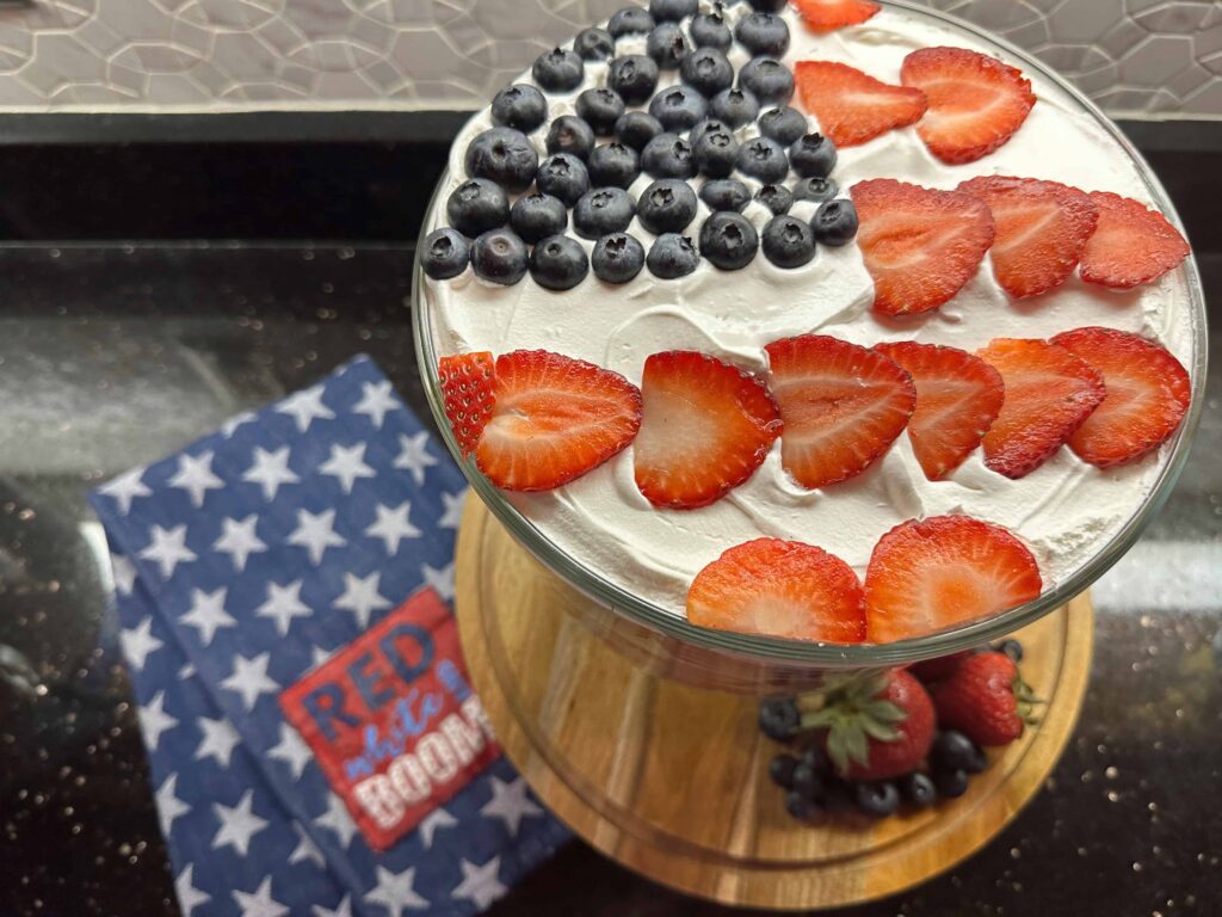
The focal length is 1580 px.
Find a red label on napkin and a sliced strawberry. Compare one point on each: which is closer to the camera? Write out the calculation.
Red label on napkin: pixel (395, 719), depth ≈ 63.6 cm
Sliced strawberry: pixel (779, 594), depth ≈ 45.4 cm
Compare the depths: 45.4 < 63.6
Closer: sliced strawberry
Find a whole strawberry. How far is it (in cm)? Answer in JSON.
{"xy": [876, 725], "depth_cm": 55.5}
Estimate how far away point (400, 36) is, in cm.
65.0
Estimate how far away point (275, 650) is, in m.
0.648
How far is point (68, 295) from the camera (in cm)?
73.1
